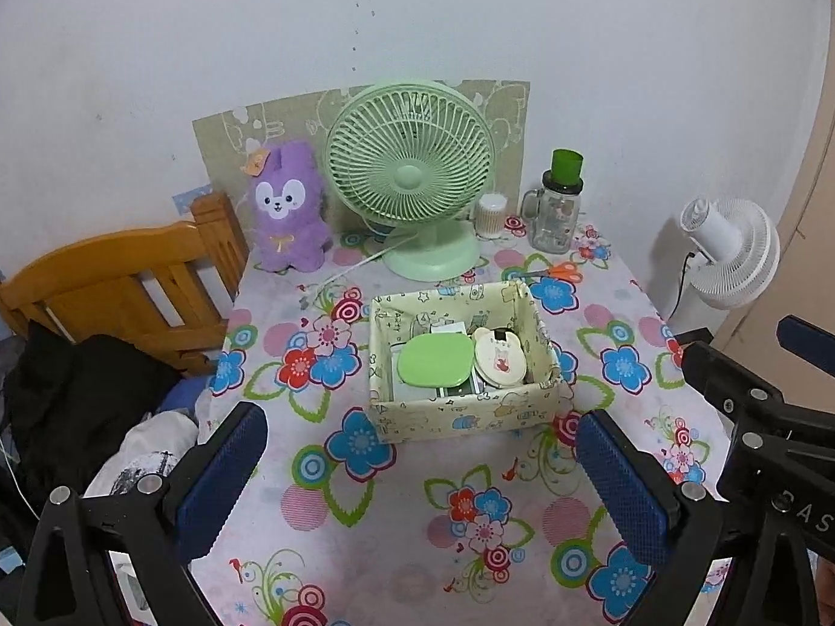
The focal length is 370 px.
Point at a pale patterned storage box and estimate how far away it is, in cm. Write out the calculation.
Position in the image: (504, 304)
Opposite edges: (451, 287), (469, 432)
Size in pixels = √((469 - 451)² + (432 - 287)²) = 146 px
Actual size ≈ 17.3 cm
Distance = focal length × actual size / size in pixels = 370 × 17.3 / 146 = 43.8 cm
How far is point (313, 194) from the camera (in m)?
0.580
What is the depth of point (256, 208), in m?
0.577
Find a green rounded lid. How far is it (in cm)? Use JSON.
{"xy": [567, 162], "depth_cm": 52.9}
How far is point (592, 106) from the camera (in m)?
0.593
